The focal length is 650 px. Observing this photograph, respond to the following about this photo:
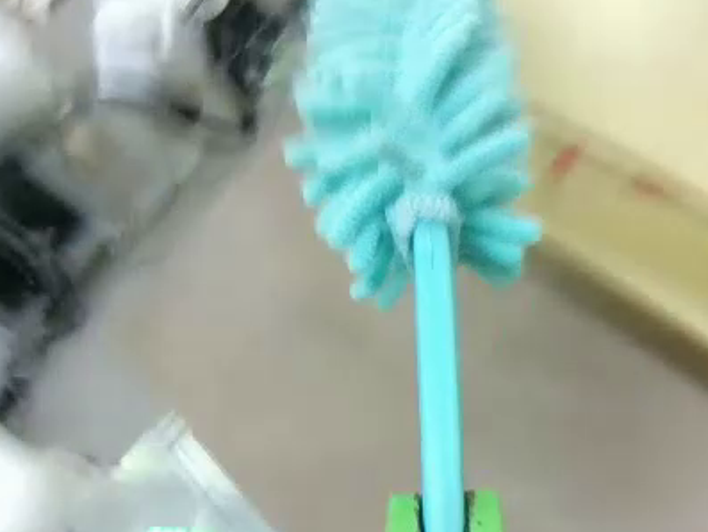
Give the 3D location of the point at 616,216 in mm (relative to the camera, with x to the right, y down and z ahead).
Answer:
(224, -46, 529)

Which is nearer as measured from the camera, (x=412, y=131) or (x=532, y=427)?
(x=412, y=131)

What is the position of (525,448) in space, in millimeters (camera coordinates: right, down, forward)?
(173, 183, 623)

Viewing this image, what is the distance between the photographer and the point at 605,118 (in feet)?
1.21

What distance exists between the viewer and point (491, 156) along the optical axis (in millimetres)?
166

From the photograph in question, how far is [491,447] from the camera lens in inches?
25.24

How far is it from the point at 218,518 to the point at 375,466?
316 millimetres

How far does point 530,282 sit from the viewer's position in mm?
705

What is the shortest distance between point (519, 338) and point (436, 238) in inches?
21.64

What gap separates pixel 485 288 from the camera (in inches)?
28.72

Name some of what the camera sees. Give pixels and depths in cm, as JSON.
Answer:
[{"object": "duster", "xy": [411, 133], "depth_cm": 16.9}]

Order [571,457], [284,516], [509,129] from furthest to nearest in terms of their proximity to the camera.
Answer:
1. [284,516]
2. [571,457]
3. [509,129]

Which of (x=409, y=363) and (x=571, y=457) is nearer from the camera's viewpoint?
(x=571, y=457)

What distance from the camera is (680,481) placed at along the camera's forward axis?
53.3 centimetres

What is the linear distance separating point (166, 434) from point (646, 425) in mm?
636

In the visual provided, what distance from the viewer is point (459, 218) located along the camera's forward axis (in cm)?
16.3

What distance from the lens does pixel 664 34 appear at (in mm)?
376

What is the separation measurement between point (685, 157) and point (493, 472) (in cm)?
40.7
